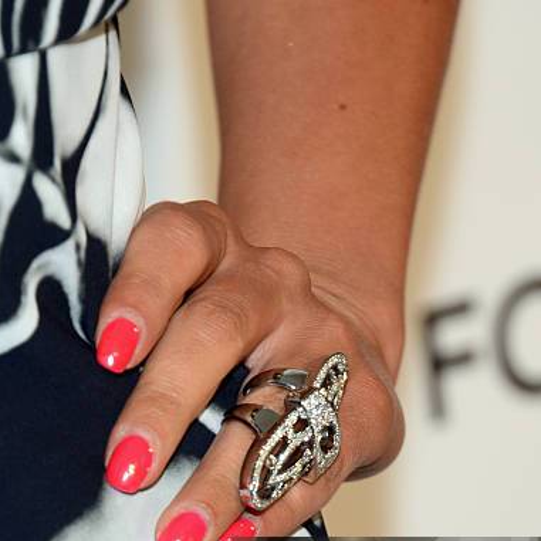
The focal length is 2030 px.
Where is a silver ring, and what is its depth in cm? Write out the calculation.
Location: (291, 429)
Edge pixels: (250, 509), (331, 354)
Size in the image = sqrt((331 - 250)^2 + (509 - 354)^2) = 175 px
Actual size ≈ 4.5 cm
Distance from the camera = focal length * actual size / size in the image = 2030 * 4.5 / 175 = 52.2 cm
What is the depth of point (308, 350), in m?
0.57
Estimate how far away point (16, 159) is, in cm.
45.7
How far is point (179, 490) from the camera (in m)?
0.50
